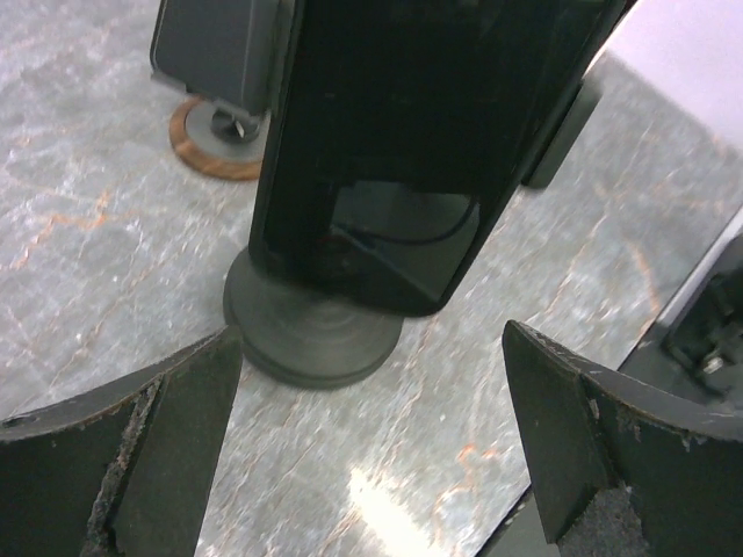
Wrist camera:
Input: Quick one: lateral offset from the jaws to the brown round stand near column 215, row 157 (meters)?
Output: Something like 0.115m to the left.
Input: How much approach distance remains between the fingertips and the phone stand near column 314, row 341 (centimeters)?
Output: Around 5.9cm forward.
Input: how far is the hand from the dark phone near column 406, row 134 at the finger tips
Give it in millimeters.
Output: Roughly 64mm.
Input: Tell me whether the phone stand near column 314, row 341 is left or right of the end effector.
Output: I'd say left.
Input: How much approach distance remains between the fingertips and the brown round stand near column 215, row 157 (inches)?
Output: Still 7.7in.
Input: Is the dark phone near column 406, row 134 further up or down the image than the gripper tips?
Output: In the image, the dark phone near column 406, row 134 appears further up.
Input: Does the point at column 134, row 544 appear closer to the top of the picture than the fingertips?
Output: No.
